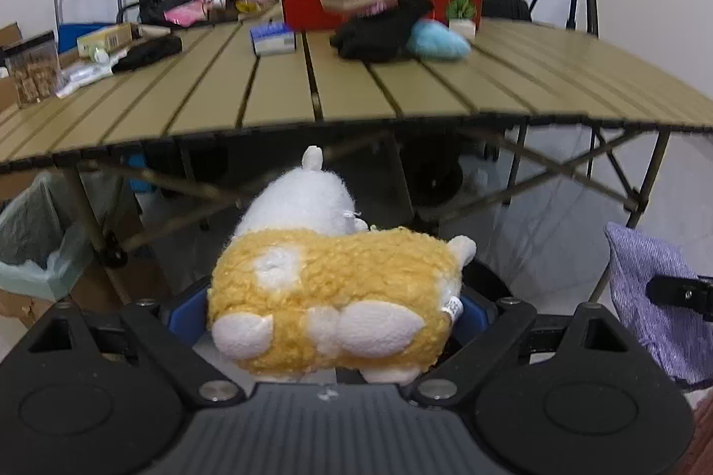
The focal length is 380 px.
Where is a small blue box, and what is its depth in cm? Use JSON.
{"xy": [273, 38], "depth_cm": 42.9}
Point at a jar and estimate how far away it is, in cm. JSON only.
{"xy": [33, 68], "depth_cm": 37.0}
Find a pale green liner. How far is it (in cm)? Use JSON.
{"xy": [26, 249], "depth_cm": 46.6}
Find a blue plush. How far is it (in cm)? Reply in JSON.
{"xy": [438, 41], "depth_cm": 36.7}
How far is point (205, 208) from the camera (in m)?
0.39
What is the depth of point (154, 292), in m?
0.59
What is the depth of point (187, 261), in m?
0.83
